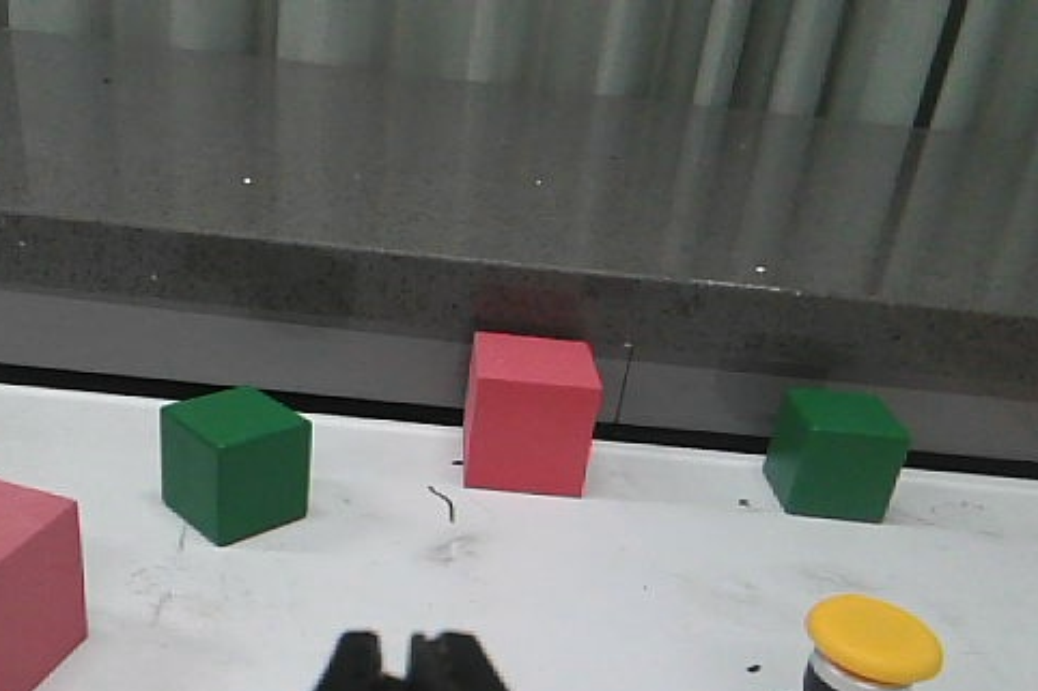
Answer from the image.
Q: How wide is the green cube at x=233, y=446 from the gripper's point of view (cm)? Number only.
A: 6.5
